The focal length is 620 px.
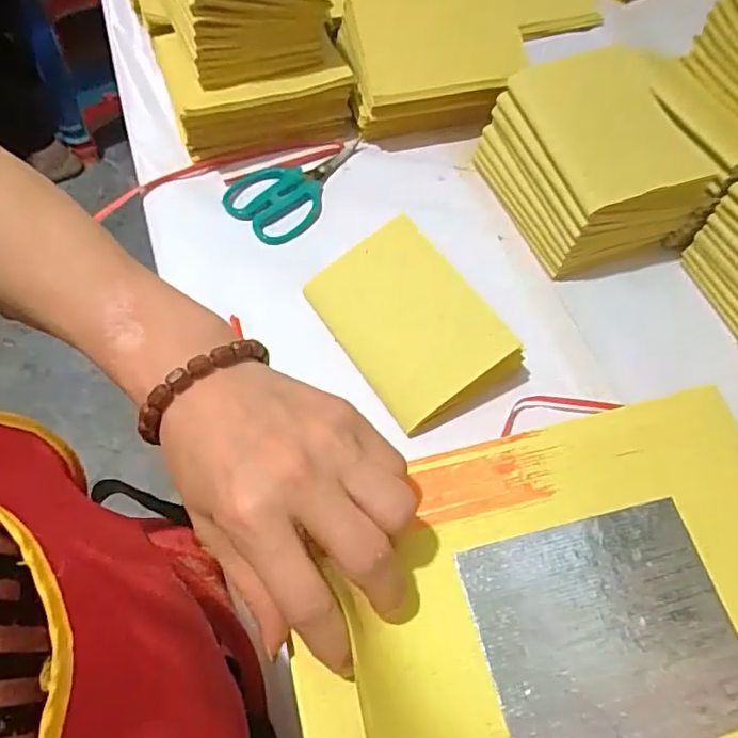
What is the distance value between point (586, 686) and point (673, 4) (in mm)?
864

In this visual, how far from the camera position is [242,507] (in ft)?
0.68

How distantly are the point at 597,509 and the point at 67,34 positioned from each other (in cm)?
171.0

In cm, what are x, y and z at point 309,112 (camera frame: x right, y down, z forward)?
(-5.9, -25.5, 61.2)

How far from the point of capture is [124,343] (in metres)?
0.26

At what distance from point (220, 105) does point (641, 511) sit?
50.1 cm

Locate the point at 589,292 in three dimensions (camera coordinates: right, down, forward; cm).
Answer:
(19.5, -6.8, 54.7)

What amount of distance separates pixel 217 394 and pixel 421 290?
285mm

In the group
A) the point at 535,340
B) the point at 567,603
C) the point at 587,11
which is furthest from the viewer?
the point at 587,11

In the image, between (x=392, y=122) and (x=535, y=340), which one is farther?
(x=392, y=122)

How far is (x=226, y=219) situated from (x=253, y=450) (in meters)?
0.42

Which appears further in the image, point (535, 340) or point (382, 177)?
point (382, 177)

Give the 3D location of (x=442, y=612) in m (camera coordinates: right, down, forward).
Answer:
(0.030, 0.100, 0.252)

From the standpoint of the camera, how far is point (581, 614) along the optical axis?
256 millimetres

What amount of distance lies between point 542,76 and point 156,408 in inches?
19.13

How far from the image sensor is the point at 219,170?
62.1 centimetres

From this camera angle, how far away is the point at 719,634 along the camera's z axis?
256 millimetres

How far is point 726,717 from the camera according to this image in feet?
0.80

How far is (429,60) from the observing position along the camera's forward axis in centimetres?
71.9

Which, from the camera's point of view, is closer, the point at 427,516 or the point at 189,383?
the point at 189,383

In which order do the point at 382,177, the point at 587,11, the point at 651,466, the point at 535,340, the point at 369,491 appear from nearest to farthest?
1. the point at 369,491
2. the point at 651,466
3. the point at 535,340
4. the point at 382,177
5. the point at 587,11

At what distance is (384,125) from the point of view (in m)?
0.63

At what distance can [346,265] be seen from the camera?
1.700 ft
